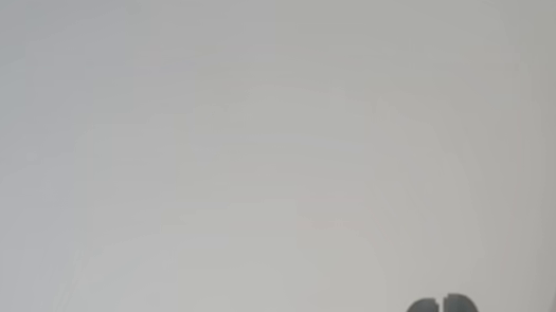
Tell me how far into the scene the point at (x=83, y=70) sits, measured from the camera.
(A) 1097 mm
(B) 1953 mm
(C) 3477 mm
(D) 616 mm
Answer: D
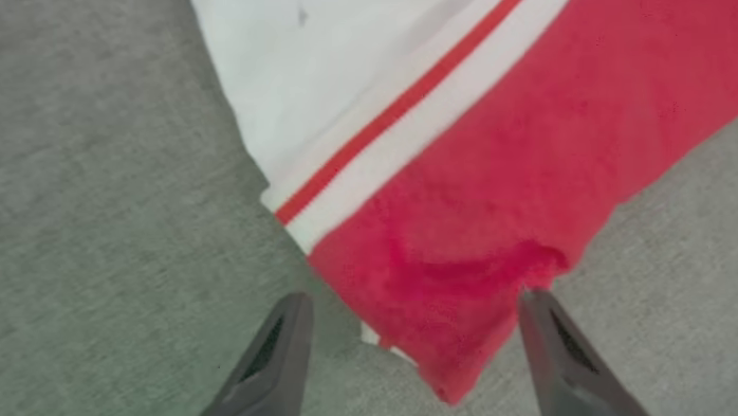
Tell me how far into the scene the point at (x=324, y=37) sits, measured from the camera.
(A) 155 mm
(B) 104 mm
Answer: A
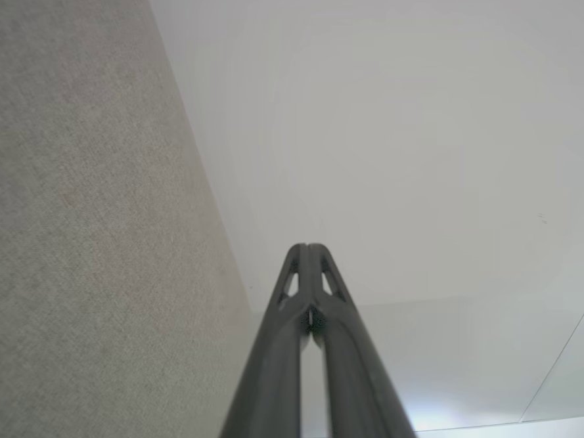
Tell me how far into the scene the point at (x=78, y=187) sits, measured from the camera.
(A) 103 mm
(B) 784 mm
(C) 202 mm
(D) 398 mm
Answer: C
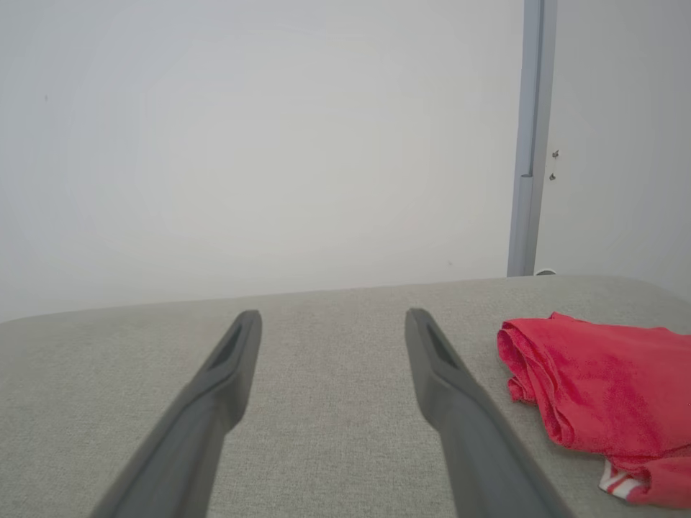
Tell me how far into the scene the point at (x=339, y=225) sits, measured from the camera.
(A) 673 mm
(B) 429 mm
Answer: A
